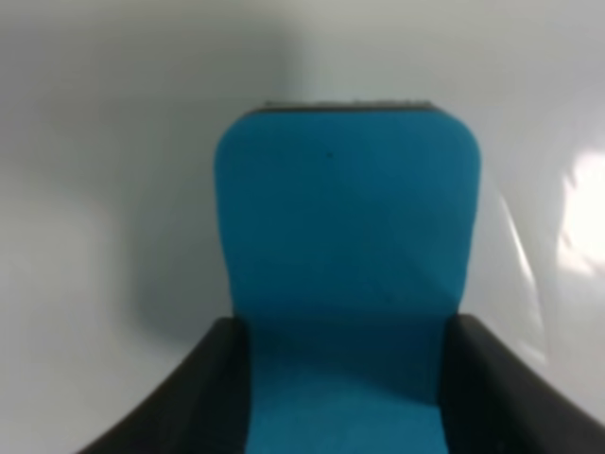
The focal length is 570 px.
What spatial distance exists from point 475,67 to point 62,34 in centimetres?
9.5

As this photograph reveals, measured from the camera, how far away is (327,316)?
11.5 centimetres

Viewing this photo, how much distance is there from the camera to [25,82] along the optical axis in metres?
0.134

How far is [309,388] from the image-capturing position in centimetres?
12.0

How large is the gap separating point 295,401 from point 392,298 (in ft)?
0.102

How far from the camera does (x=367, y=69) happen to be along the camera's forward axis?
0.136 m

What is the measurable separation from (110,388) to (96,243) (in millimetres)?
46

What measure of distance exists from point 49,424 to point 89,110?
3.75 inches

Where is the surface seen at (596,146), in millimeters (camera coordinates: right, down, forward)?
(74, -20, 146)

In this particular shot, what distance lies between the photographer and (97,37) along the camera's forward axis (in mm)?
131

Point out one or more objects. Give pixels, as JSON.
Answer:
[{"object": "eraser", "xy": [344, 235]}]

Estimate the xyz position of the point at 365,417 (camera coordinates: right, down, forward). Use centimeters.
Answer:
(1.3, 4.1, 12.2)

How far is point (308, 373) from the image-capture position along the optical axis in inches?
4.70

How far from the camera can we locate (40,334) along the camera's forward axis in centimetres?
15.6

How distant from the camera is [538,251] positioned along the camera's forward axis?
157mm
